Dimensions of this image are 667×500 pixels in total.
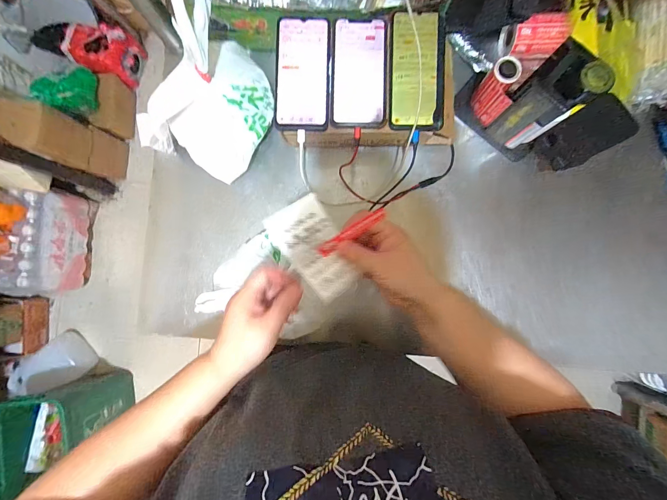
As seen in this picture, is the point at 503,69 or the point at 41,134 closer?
the point at 503,69

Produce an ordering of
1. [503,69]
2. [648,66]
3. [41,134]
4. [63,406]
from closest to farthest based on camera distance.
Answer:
1. [503,69]
2. [648,66]
3. [41,134]
4. [63,406]

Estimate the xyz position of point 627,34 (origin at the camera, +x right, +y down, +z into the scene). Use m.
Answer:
(0.478, -0.351, 0.523)

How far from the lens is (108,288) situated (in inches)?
53.24

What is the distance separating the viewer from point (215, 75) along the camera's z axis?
1.547 ft

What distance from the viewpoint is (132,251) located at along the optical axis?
1380mm

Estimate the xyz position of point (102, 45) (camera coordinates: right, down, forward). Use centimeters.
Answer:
(-85.6, -75.8, 119.5)

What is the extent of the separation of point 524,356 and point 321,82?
16.76 inches

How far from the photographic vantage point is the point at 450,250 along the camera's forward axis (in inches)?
21.35

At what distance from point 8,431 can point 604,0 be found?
177.4 cm

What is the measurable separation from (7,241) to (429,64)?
1341 millimetres

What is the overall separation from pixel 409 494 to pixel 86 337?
1.593 m

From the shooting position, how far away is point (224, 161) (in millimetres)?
504

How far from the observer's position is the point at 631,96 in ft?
1.750

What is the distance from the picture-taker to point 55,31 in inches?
44.04

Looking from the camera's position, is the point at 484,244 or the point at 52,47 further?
the point at 52,47

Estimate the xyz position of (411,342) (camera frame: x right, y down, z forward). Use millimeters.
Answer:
(95, 112, 394)

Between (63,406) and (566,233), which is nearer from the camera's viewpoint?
(566,233)

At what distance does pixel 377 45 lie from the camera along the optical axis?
0.455 metres

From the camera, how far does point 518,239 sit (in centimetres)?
54.0

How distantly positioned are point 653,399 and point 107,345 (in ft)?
7.790

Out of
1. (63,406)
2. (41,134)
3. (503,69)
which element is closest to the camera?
(503,69)

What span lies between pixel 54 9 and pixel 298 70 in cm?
122.3
